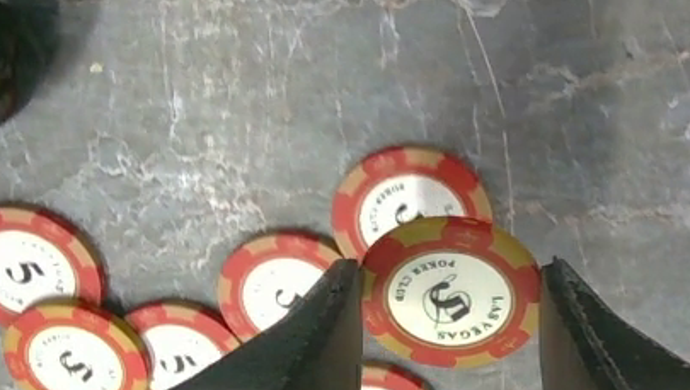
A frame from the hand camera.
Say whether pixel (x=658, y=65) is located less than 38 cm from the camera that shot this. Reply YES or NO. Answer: YES.
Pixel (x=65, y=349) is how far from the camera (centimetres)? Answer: 21.4 cm.
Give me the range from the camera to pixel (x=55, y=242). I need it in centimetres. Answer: 20.3 cm.
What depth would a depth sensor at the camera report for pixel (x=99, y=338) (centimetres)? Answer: 21.1 cm.
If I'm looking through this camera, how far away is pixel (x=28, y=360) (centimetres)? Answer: 21.8 cm.
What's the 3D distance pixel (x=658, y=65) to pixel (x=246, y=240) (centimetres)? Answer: 11.0 cm.
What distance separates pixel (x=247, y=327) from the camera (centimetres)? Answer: 20.4 cm.
